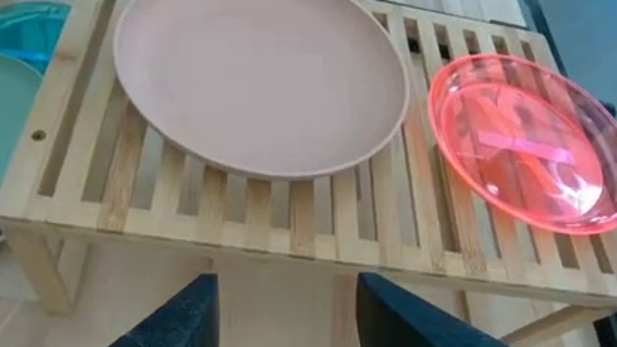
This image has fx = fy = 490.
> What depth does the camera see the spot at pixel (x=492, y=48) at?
about 0.435 metres
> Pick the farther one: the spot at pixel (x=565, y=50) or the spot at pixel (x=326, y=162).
the spot at pixel (x=565, y=50)
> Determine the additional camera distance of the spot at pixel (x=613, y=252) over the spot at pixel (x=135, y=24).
about 0.053 metres
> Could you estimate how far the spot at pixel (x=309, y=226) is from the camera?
about 0.287 metres
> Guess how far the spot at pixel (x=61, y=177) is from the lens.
about 0.262 metres
